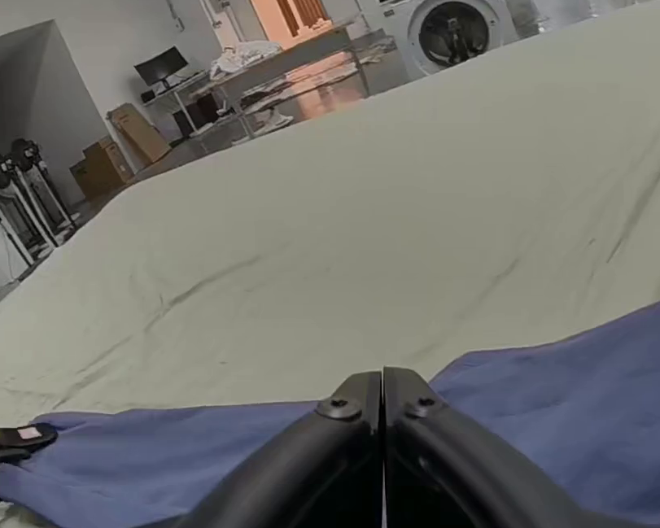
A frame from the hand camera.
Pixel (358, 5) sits six hundred thirty-one centimetres from the camera.
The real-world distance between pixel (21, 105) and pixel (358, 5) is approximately five hundred thirty-six centimetres.
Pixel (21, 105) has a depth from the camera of five hundred sixty centimetres.
